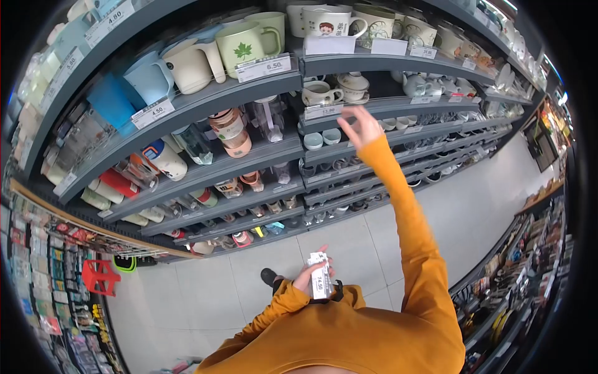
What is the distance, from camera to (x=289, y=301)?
15.62 inches

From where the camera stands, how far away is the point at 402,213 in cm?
32.6

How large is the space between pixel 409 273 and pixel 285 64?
47.7 cm

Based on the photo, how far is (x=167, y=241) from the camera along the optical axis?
3.310 feet

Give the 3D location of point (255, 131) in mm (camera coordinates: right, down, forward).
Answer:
(-105, -187, 578)

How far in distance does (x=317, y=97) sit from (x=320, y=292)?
1.561ft

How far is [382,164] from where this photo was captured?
1.064 feet

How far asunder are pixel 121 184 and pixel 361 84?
2.813ft

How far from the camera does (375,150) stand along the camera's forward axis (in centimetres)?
32.7

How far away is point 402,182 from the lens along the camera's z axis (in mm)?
323

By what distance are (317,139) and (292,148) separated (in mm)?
124

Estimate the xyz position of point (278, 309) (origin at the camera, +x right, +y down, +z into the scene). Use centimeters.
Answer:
(-2.4, 28.5, 39.5)

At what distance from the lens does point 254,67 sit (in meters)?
0.29

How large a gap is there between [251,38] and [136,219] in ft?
2.92

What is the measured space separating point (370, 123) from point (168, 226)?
966 millimetres

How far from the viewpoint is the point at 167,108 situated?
11.36 inches

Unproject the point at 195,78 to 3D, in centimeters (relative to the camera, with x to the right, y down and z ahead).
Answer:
(-17.9, -21.6, 28.9)

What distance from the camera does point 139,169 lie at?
49.2 centimetres
